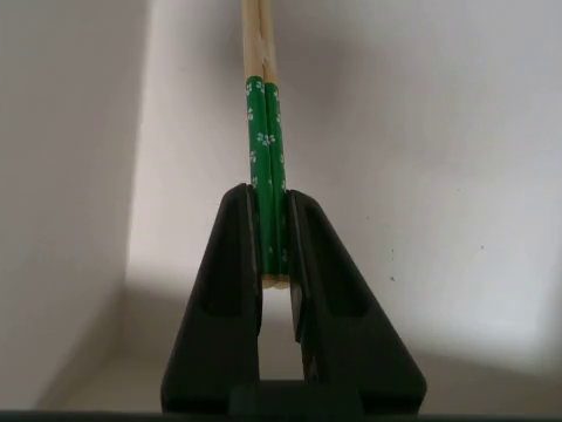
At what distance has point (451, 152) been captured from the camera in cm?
25.0

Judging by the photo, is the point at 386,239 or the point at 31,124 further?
the point at 386,239

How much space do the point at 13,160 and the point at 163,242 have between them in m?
0.140

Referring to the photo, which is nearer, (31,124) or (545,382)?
(31,124)

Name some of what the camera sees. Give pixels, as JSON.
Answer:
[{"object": "chopsticks", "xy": [264, 129]}]

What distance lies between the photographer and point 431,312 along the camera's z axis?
0.278 m

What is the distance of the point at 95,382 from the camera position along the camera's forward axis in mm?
270

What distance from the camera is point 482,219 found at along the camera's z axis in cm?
25.8

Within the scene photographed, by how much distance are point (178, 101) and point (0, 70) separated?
12.4cm

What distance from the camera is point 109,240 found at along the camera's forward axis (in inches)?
10.70

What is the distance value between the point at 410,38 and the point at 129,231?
240 mm

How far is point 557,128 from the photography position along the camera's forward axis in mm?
238

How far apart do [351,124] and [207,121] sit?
99mm

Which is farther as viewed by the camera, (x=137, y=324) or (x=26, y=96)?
(x=137, y=324)

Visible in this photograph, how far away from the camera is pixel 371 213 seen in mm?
268

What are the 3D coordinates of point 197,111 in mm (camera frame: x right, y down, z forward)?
(-60, -71, 268)

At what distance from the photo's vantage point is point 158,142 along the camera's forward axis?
10.93 inches

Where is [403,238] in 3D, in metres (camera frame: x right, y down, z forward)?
(0.082, 0.019, 0.269)
